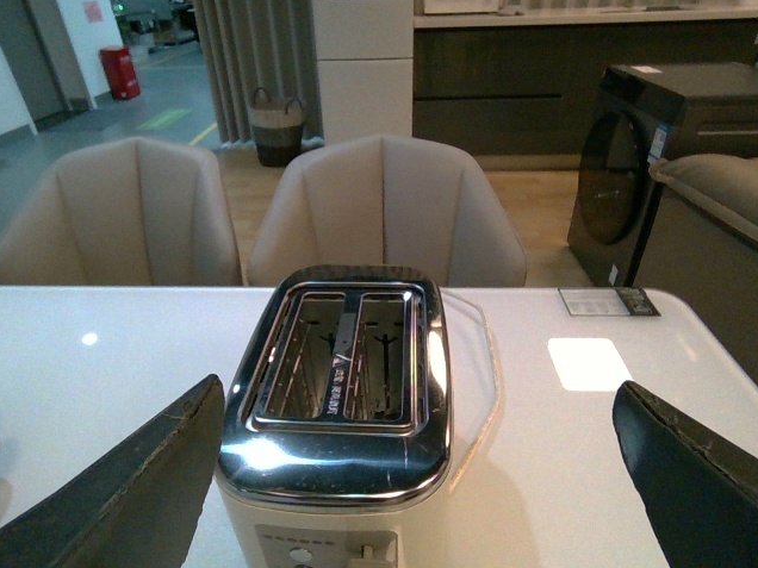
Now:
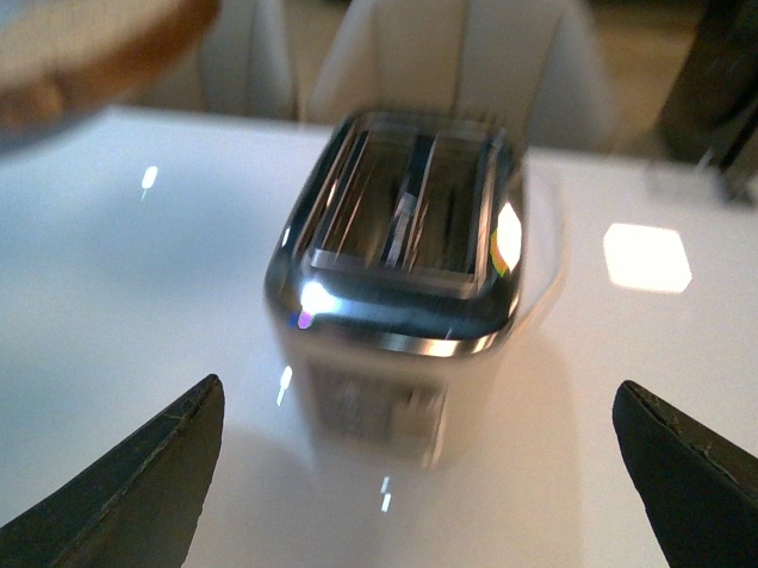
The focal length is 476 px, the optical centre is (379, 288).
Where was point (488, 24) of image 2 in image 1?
[403, 184]
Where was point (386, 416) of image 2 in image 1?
out of view
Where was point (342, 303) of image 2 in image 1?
[287, 463]
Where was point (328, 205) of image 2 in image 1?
[269, 365]
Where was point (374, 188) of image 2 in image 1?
[313, 342]
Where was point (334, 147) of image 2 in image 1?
[273, 308]
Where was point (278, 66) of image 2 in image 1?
[218, 231]
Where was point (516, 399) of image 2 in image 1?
[477, 534]
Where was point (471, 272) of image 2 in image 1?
[407, 411]
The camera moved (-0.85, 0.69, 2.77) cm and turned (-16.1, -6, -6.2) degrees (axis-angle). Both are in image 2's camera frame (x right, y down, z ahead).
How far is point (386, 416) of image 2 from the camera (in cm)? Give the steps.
Match in image 1: out of view, so can't triangulate
Depth: about 30.9 cm
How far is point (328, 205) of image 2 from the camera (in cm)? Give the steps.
Match in image 1: (269, 365)
Lens distortion: small
Corrected for the turn = (269, 365) rotated by (16.1, 6, 6.2) degrees = (321, 221)
Shift in y = 221 - 205 = 16 px
Pixels from centre = 221 - 288 = -67 px
Depth = (focal length * move down - pixels from centre * move ahead) / shift = (476 * 0.69 - (-67) * 2.77) / 16 = (328.44 - (-185.59)) / 16 = 514.03 / 16 = 32.1 cm
